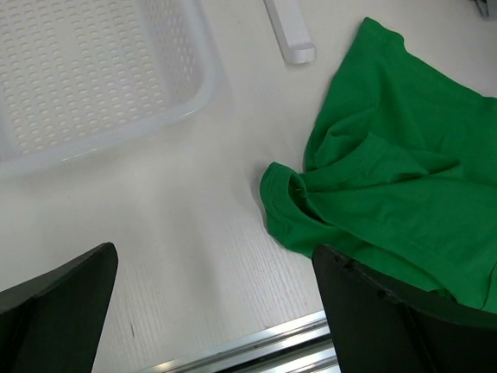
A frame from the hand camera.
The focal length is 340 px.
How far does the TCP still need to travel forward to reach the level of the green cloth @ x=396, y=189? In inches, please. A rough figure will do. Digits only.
6
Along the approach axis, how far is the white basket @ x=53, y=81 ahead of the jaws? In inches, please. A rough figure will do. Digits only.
11
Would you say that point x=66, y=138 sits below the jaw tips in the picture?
no
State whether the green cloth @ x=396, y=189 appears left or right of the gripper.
right
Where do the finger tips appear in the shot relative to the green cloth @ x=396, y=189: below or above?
below
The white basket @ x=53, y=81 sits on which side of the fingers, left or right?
left
